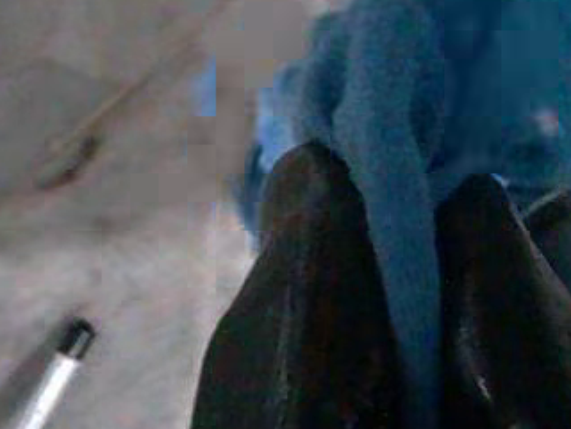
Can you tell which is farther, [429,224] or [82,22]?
[82,22]

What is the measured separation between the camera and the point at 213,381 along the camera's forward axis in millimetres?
65

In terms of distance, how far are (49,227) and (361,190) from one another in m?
0.69

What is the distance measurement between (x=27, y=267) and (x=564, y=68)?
695 millimetres

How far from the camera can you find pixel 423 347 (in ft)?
0.21

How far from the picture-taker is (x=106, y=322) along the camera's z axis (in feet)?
2.34

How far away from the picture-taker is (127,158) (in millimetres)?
686

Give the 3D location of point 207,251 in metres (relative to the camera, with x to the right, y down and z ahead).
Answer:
(-0.070, 0.032, 0.679)

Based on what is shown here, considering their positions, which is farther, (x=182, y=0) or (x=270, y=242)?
(x=182, y=0)

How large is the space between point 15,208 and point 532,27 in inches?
27.36

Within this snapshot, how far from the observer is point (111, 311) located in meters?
0.71

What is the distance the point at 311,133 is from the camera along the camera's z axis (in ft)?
0.27

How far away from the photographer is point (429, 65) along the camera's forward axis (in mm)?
83

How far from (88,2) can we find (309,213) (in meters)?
0.67

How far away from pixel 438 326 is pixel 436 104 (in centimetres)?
3.3

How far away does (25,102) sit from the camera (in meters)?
0.71

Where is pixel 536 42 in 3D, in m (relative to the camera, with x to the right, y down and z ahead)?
(0.035, -0.024, 0.096)

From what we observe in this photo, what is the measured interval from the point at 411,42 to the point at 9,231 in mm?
709

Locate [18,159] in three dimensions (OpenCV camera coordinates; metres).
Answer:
(-0.257, -0.054, 0.716)

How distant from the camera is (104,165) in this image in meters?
0.69

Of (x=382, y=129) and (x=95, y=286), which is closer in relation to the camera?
(x=382, y=129)
